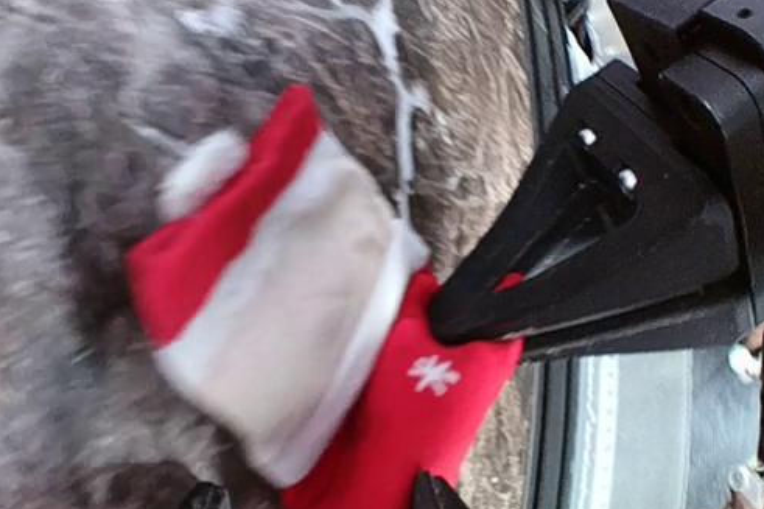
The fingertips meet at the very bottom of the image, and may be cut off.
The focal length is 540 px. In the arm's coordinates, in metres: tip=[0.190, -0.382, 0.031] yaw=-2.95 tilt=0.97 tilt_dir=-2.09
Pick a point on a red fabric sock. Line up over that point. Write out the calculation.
Red fabric sock: pixel (416, 419)
Going straight down, the gripper lands at: (265, 485)
Gap right in the image: about 0.025 m
Gap up in the image: about 0.013 m
Image right, in the arm's axes = (cos(yaw), sin(yaw)) = (cos(-2.95), sin(-2.95)) = (-0.982, -0.190)
Image up, in the arm's axes = (-sin(yaw), cos(yaw)) = (0.190, -0.982)
Move = gap right * image right + gap up * image up = 0.025 * (-0.982, -0.190) + 0.013 * (0.190, -0.982) = (-0.022, -0.018) m
New position = tip + move = (0.190, -0.382) + (-0.022, -0.018) = (0.168, -0.400) m
Length of the move = sqrt((-0.022)^2 + (-0.018)^2) = 0.028 m
Lined up before moving (within 0.02 m)? 0.028 >= 0.02, so no
